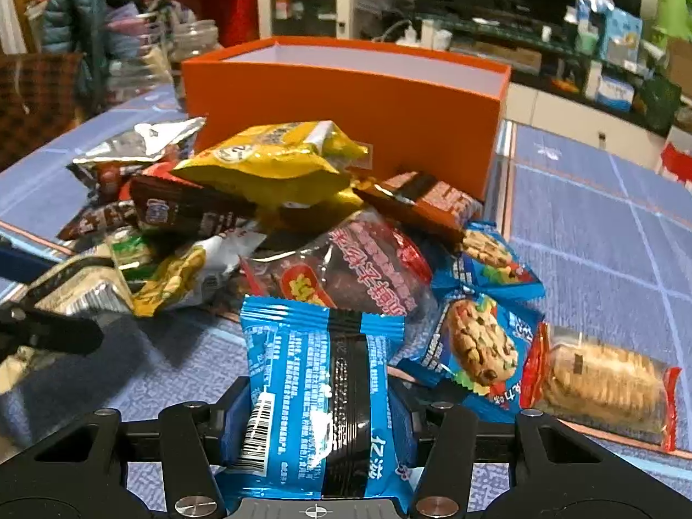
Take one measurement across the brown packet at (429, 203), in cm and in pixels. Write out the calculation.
Actual size ≈ 6.4 cm
Edges: (369, 179), (469, 220)
Size in the image = √((469 − 369)² + (220 − 179)²) = 108 px
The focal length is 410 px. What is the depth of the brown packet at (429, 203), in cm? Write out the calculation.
Depth = focal length × actual size ÷ size in the image = 410 × 6.4 ÷ 108 = 24.3 cm
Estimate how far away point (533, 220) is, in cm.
30.8
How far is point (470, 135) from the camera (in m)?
0.256
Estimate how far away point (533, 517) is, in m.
0.050
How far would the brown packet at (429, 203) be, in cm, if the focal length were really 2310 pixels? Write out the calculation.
Depth = focal length × actual size ÷ size in the image = 2310 × 6.4 ÷ 108 = 136.9 cm
